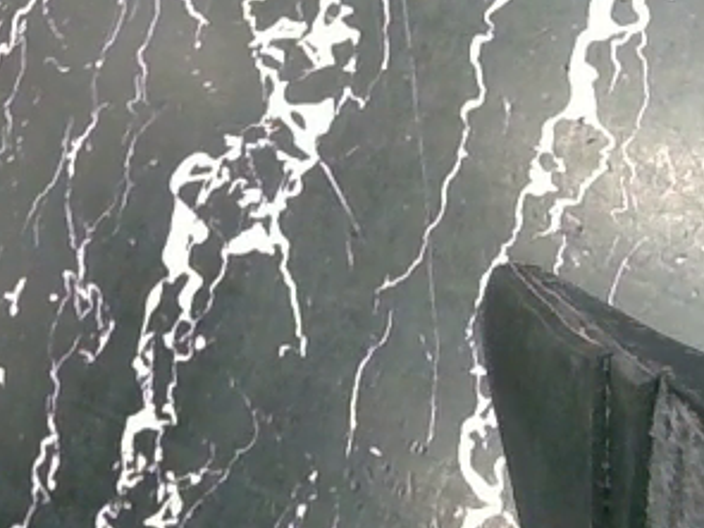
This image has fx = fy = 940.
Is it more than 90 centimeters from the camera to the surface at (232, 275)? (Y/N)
N.
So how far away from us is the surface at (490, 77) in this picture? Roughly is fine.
34 centimeters.
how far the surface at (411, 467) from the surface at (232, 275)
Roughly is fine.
10 centimeters.
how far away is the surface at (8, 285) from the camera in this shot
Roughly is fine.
40 centimeters.
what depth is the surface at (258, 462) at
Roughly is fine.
36 centimeters.
